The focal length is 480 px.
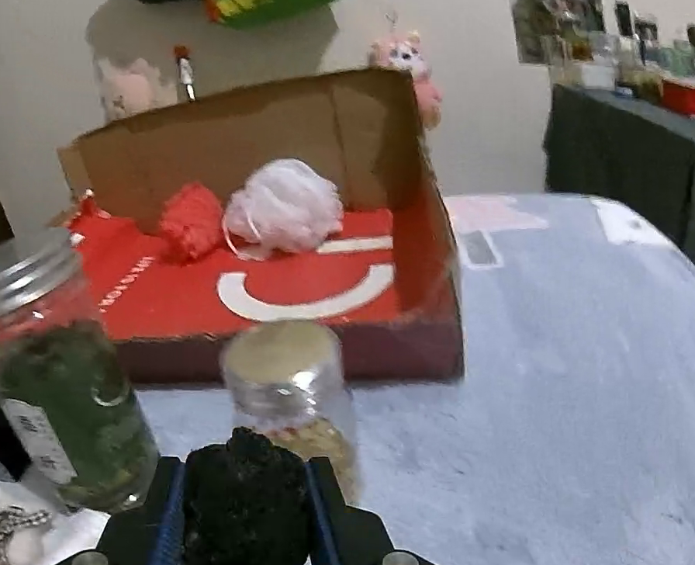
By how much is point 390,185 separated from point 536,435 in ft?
0.986

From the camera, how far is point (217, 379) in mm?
259

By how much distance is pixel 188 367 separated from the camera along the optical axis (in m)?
0.251

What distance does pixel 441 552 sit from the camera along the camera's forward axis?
157 mm

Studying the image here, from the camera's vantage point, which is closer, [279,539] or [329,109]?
[279,539]

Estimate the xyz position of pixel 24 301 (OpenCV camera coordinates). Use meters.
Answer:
(-0.106, 0.004, 0.133)

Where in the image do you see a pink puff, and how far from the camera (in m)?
[288, 205], 0.386 m

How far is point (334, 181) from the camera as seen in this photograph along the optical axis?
46.0 cm

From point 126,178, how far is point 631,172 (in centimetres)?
88.6

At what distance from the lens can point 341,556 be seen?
7.2cm

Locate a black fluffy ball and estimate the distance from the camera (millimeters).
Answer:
(245, 515), 93 millimeters

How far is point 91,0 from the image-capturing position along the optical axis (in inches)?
42.95

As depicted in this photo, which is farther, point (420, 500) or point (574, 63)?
point (574, 63)

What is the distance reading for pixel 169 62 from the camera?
3.935 ft

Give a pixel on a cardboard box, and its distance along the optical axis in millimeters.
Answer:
[323,127], 437 millimeters

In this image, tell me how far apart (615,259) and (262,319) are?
28.0 centimetres

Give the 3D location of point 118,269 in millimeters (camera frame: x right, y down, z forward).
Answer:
(-222, -17, 431)

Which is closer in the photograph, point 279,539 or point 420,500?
point 279,539

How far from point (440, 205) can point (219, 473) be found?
0.205 m

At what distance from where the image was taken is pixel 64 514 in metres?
0.181

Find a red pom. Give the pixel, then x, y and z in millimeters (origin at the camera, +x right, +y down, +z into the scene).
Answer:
[195, 220], at (-132, -57, 407)
